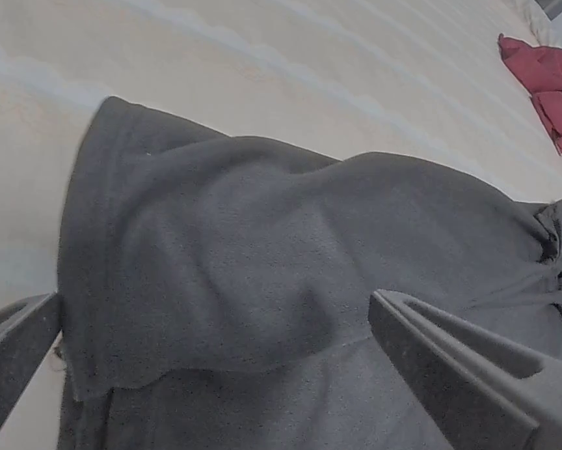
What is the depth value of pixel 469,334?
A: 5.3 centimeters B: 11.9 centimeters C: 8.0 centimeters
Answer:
C
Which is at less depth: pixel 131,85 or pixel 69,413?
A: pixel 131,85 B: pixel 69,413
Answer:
B
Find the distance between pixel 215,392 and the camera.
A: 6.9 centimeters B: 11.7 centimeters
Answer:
B
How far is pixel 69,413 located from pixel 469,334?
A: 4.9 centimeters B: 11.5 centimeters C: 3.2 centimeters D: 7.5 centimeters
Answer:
B
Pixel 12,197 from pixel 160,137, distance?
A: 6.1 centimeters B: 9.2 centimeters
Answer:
A
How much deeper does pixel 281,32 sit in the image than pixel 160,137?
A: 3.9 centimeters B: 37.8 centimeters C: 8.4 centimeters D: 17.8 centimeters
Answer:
C
